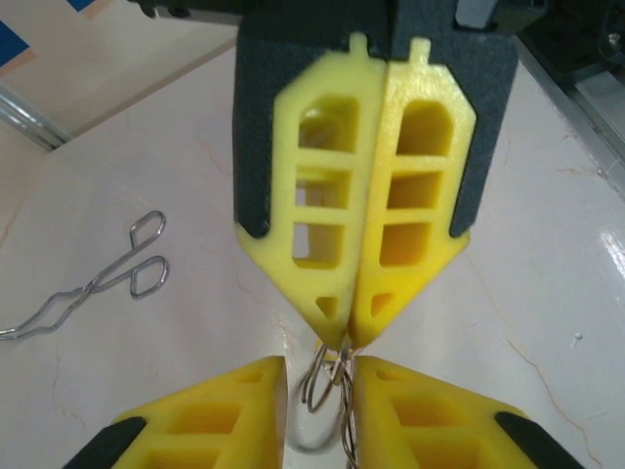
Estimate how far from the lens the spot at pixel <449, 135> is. Maybe 0.075 m.
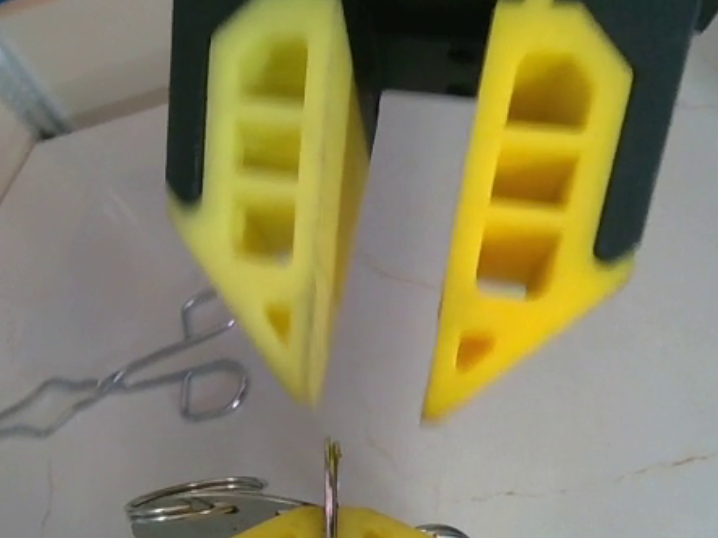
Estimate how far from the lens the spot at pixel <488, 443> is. Maybe 0.312 m.
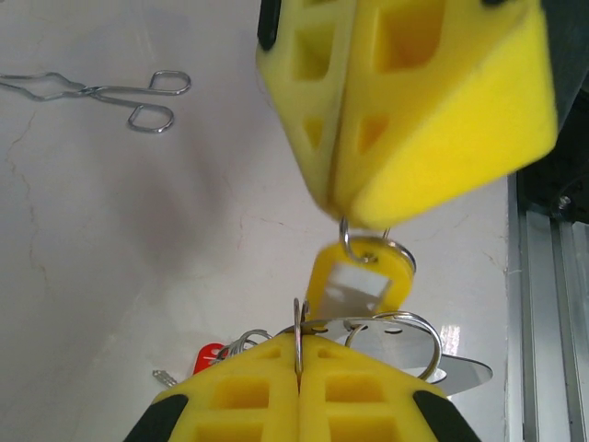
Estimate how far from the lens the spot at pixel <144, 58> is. Maybe 0.453 m.
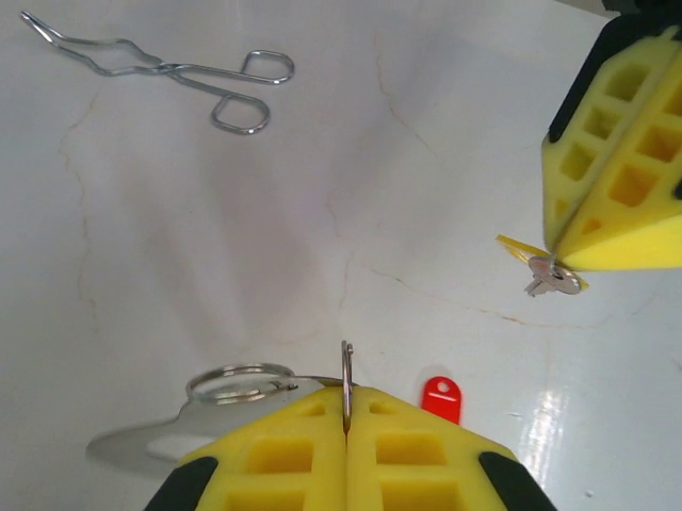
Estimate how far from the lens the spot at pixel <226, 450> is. Maybe 0.067 m.
